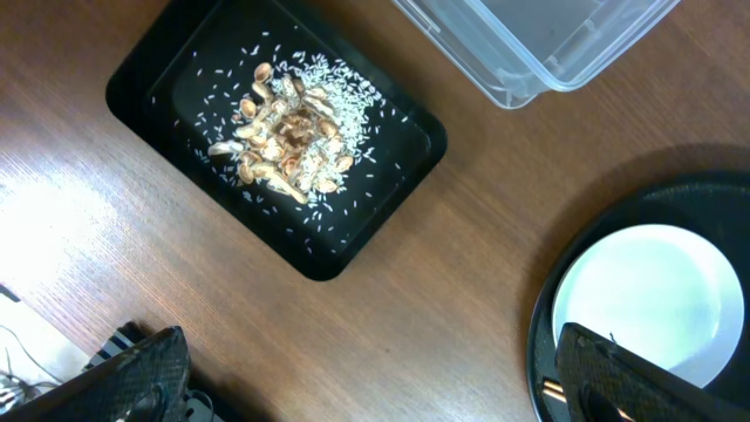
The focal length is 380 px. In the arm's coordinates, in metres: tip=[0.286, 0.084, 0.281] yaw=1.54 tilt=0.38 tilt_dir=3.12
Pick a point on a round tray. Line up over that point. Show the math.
Round tray: pixel (699, 203)
Going straight down, the gripper lands at: (376, 224)
Offset right in the image ~ 0.322 m
Offset up in the image ~ 0.026 m
Image right, in the arm's axes = (cos(yaw), sin(yaw)) = (cos(1.54), sin(1.54)) = (0.031, 1.000)
Image up, in the arm's axes = (-sin(yaw), cos(yaw)) = (-1.000, 0.031)
Move = offset right * image right + offset up * image up = 0.322 * (0.031, 1.000) + 0.026 * (-1.000, 0.031) = (-0.016, 0.323) m
New position = tip + move = (0.286, 0.084) + (-0.016, 0.323) = (0.270, 0.407) m
Distance to move = sqrt((-0.016)**2 + 0.323**2) = 0.323 m
Lined up to begin with (within 0.02 m)? 0.323 >= 0.02, so no
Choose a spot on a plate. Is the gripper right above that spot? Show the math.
Plate: pixel (649, 288)
Going straight down, the gripper lands at: (376, 224)
Offset right in the image ~ 0.280 m
Offset up in the image ~ -0.062 m
Image right, in the arm's axes = (cos(yaw), sin(yaw)) = (cos(1.54), sin(1.54)) = (0.031, 1.000)
Image up, in the arm's axes = (-sin(yaw), cos(yaw)) = (-1.000, 0.031)
Move = offset right * image right + offset up * image up = 0.280 * (0.031, 1.000) + (-0.062) * (-1.000, 0.031) = (0.071, 0.278) m
New position = tip + move = (0.286, 0.084) + (0.071, 0.278) = (0.357, 0.362) m
Distance to move = sqrt(0.071**2 + 0.278**2) = 0.287 m
Lined up (within 0.02 m)? 0.287 >= 0.02, so no
